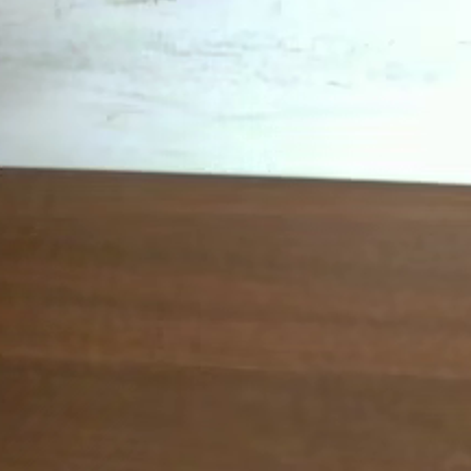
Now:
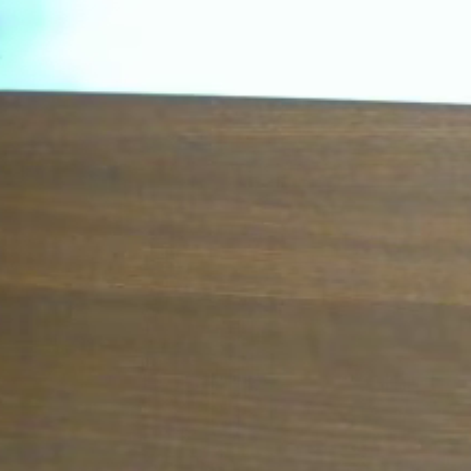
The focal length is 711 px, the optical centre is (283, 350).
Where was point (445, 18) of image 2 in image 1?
[426, 108]
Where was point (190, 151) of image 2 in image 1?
[181, 226]
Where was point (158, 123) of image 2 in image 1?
[150, 199]
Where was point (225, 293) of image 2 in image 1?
[214, 365]
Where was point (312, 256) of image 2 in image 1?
[299, 329]
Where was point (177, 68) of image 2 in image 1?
[170, 148]
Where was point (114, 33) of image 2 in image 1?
[110, 117]
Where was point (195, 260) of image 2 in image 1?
[184, 333]
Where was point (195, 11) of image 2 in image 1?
[188, 99]
